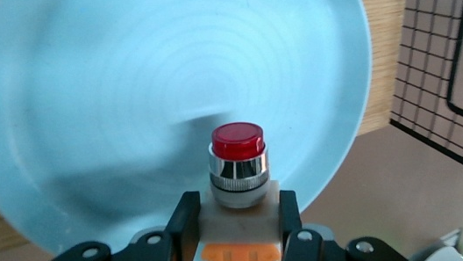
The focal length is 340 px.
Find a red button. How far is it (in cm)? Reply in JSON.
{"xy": [237, 140], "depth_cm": 14.3}
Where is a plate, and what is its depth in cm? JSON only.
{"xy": [184, 12], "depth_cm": 15.6}
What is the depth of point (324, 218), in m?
0.520
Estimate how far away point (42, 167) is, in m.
0.145
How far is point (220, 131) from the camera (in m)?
0.151
